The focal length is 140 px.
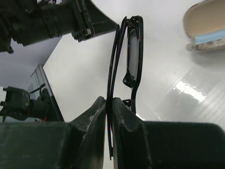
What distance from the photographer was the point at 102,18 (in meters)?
0.295

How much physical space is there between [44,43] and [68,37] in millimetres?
154

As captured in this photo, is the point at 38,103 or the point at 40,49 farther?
the point at 40,49

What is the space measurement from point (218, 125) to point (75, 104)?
1.121ft

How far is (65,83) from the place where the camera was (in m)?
0.484

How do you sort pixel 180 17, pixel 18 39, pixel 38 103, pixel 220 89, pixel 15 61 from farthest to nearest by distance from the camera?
pixel 15 61 → pixel 38 103 → pixel 180 17 → pixel 18 39 → pixel 220 89

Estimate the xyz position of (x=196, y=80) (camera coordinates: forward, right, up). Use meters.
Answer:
(0.236, 0.146, 0.006)

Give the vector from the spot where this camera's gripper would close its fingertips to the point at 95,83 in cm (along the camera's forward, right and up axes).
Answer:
(24.0, -4.3, 1.7)

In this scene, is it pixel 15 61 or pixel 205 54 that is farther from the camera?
pixel 15 61

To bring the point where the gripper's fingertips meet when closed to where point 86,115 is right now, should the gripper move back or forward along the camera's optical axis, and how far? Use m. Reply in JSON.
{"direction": "back", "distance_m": 0.057}

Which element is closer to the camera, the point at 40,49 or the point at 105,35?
the point at 105,35

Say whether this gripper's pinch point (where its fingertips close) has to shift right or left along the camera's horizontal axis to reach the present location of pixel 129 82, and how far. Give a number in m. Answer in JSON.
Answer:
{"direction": "right", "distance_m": 0.021}

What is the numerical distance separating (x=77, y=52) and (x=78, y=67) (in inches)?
2.80

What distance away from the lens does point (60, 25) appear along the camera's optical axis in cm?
25.4

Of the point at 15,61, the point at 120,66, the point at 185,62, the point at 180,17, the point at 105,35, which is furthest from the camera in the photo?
the point at 15,61

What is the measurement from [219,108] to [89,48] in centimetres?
37.9

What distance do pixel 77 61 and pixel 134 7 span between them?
0.822 feet

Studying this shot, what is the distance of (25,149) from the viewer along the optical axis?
2.9 centimetres

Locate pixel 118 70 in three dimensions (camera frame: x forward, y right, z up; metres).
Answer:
(0.352, 0.017, 0.033)

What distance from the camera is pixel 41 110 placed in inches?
18.30

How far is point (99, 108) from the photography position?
0.349 ft

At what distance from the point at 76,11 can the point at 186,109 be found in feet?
0.849

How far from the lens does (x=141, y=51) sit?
120 mm

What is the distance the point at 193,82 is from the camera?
0.780 ft

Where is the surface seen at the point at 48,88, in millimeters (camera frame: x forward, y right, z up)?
(541, -249, -19)

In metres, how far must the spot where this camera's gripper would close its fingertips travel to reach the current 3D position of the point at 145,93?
0.156

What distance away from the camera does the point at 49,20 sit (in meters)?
0.241
